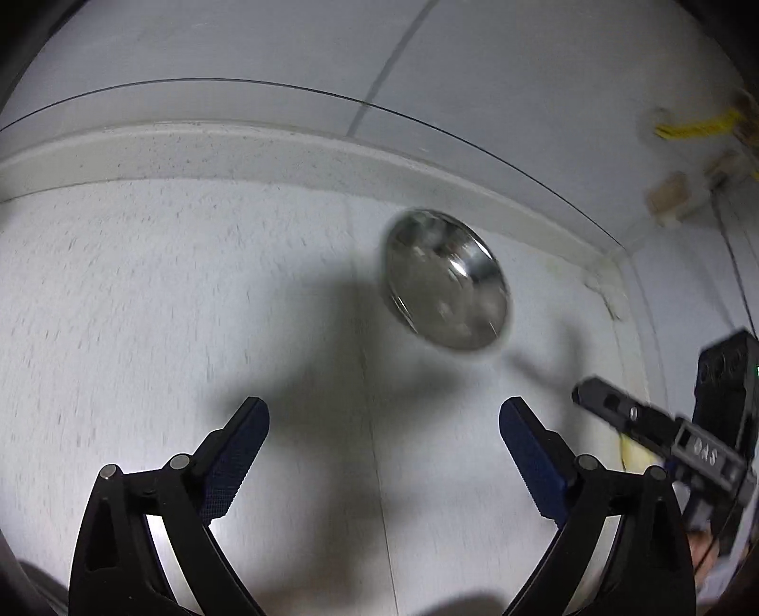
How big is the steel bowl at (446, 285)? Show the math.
Actual span ≈ 12.6 cm
Edge pixels: (402, 216), (486, 346)
Apparent span = √((486 − 402)² + (346 − 216)²) = 155 px
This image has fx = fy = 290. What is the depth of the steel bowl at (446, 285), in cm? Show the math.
Distance from the camera = focal length × actual span ÷ apparent span = 290 × 12.6 ÷ 155 = 23.6 cm
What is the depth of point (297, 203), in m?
0.215
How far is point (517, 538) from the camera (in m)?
0.206
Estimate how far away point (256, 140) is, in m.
0.181
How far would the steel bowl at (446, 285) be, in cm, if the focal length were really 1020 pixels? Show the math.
Distance from the camera = focal length × actual span ÷ apparent span = 1020 × 12.6 ÷ 155 = 82.9 cm
